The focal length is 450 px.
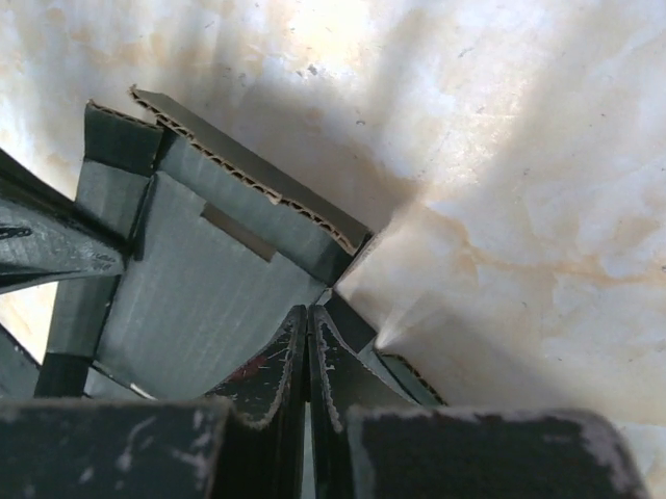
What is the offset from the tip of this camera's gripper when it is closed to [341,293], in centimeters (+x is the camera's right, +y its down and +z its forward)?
(1.1, -0.6, 1.0)

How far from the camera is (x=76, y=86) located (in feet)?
0.65

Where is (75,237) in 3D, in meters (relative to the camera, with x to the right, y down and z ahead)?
(-0.095, -0.004, 0.162)

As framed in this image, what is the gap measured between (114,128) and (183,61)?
3.5 cm

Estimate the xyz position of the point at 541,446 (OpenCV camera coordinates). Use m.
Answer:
(0.015, 0.014, 0.032)

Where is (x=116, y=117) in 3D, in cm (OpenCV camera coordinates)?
(-7.3, -4.4, 15.0)

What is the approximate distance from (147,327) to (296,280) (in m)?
0.09

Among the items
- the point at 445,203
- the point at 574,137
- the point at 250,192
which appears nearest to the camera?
the point at 574,137

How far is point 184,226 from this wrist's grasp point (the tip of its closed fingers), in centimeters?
6.1

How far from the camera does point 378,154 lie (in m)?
0.14

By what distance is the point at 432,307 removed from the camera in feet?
0.47

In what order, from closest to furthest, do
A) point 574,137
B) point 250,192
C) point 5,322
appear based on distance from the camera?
1. point 574,137
2. point 250,192
3. point 5,322

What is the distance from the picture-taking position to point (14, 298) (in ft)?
1.03

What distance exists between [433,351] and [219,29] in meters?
0.13

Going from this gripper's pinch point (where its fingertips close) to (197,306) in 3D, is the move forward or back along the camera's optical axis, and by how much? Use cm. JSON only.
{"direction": "forward", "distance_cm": 3.4}

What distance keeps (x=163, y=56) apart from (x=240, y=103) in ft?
0.13

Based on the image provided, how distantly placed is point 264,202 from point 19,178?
89 mm

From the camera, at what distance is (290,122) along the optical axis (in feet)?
0.48

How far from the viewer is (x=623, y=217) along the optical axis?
0.355 ft

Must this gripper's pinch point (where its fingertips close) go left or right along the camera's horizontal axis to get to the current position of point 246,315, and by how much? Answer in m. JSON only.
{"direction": "left", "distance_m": 0.026}

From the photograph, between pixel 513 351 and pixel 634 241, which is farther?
pixel 513 351

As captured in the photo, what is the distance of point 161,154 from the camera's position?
0.16 m

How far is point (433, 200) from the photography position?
0.13 metres

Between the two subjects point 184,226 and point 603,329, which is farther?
point 184,226

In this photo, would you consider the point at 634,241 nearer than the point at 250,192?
Yes

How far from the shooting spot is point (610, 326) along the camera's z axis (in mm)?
117

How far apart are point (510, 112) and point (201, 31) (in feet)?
0.35
